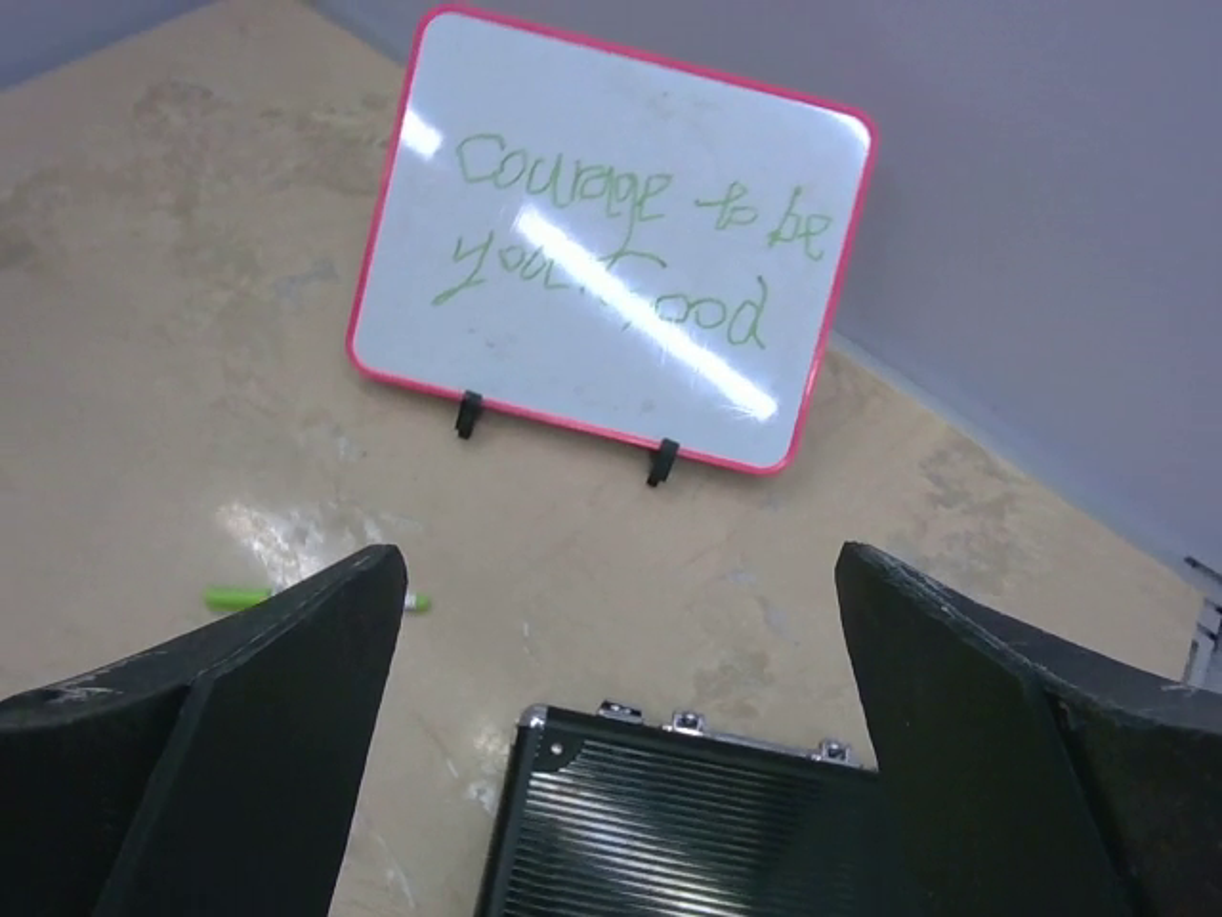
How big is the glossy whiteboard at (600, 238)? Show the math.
Real span ≈ 34.2 cm
Edge pixels: (387, 185), (833, 296)
Span in the image = sqrt((833 - 387)^2 + (296 - 185)^2) = 460 px
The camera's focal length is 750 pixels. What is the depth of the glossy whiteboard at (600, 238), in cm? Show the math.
Distance = focal length * real span / span in the image = 750 * 34.2 / 460 = 55.8 cm
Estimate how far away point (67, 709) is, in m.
0.063
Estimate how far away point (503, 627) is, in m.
0.512
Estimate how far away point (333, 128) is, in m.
0.714
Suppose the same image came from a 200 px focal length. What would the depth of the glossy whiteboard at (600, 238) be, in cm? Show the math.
Distance = focal length * real span / span in the image = 200 * 34.2 / 460 = 14.9 cm
